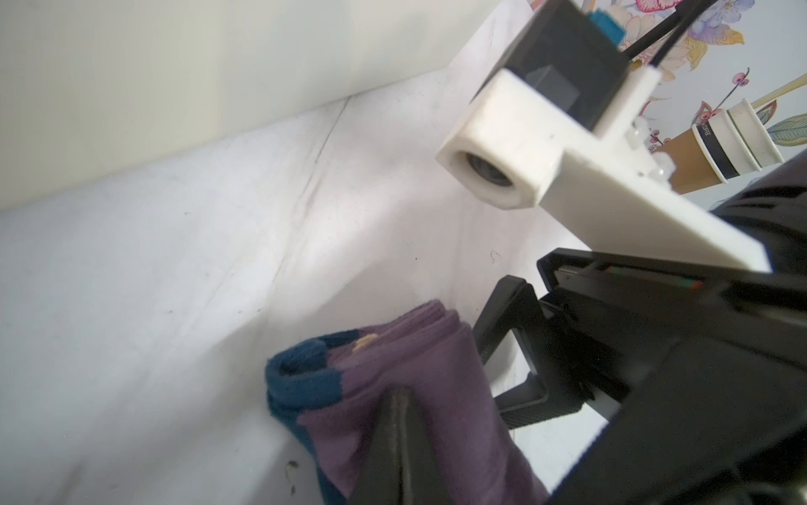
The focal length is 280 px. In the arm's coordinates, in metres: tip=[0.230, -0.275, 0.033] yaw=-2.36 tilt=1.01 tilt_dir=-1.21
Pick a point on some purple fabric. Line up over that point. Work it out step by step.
Purple fabric: pixel (436, 349)
Going straight down, the gripper lands at: (358, 404)
Error right in the picture ≈ 0.010 m
Error up in the picture ≈ 0.017 m
Picture right, in the arm's axes = (cos(yaw), sin(yaw)) = (cos(-2.36), sin(-2.36)) = (-0.710, -0.704)
Picture up, in the arm's axes = (-sin(yaw), cos(yaw)) = (0.704, -0.710)
Move = error right · picture right + error up · picture up = 0.010 · (-0.710, -0.704) + 0.017 · (0.704, -0.710) = (0.005, -0.019) m
Goal = tip + move = (0.230, -0.275) + (0.005, -0.019) = (0.235, -0.294) m
Length of the move = √(0.005² + (-0.019)²) = 0.01965 m
Already lined up (within 0.02 m)? 0.01965 < 0.02, so yes
